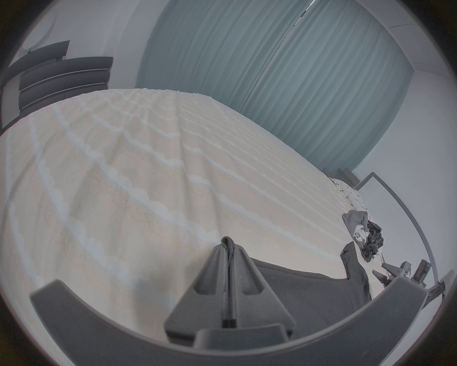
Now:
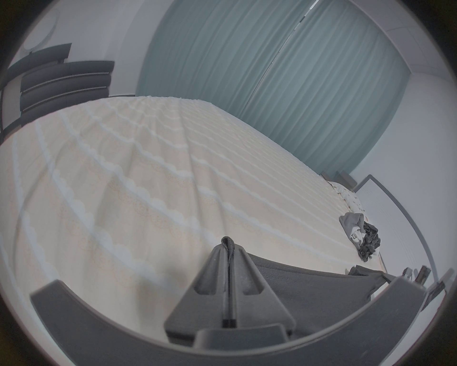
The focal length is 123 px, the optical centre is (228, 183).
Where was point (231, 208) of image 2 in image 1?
[225, 201]
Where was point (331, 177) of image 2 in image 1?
[333, 174]
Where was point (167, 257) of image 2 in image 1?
[144, 255]
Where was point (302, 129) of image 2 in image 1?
[303, 125]
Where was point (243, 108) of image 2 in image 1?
[243, 102]
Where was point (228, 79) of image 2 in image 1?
[228, 73]
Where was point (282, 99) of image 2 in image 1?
[283, 94]
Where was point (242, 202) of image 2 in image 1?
[239, 194]
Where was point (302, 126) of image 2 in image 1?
[303, 121]
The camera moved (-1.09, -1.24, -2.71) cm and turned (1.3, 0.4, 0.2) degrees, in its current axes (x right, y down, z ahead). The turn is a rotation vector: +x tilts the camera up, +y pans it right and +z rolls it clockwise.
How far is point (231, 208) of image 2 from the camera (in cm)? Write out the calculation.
Match in image 1: (225, 201)
Lens distortion: small
Corrected for the turn = (225, 201) rotated by (-1.3, -0.4, -0.2) degrees = (224, 204)
Disparity in x = 224 - 231 = -7 px, too small to triangulate
Depth ≈ 21.7 cm
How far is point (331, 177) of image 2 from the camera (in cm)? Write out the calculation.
Match in image 1: (333, 174)
Lens distortion: too large to triangulate
Depth ≈ 143.4 cm
